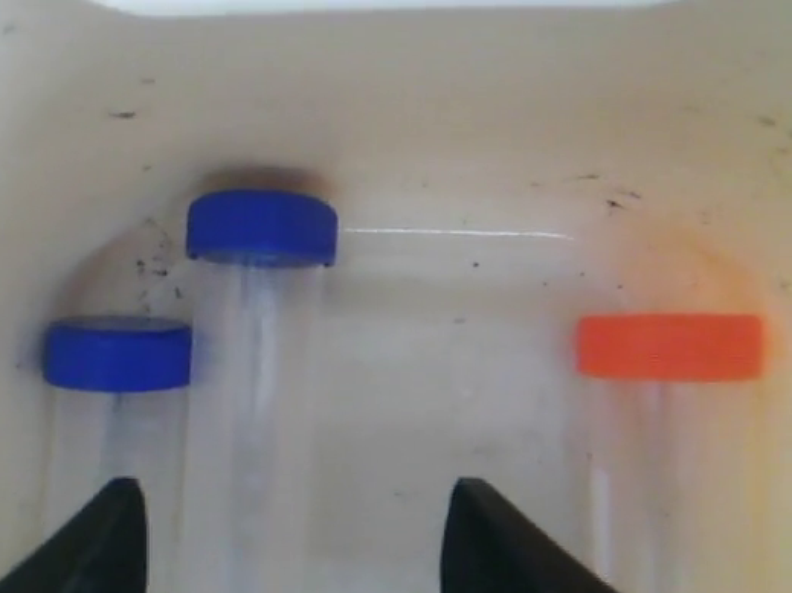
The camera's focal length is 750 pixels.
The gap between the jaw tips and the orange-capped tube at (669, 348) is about 9.3 cm.
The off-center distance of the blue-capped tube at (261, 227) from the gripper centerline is 0.7 cm left.
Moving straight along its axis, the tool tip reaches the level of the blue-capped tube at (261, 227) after 5.3 cm.
